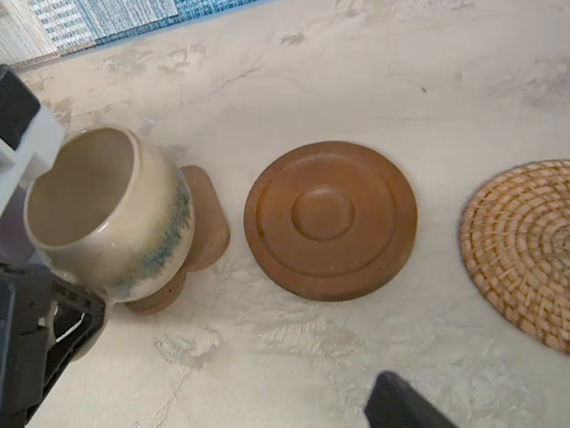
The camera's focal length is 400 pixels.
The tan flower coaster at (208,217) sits 304mm from the camera.
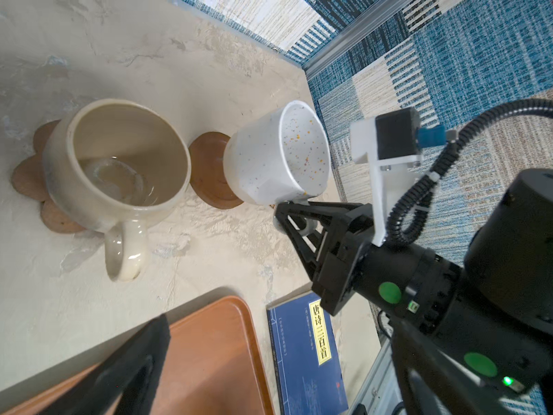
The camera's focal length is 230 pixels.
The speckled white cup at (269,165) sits 208mm from the camera.
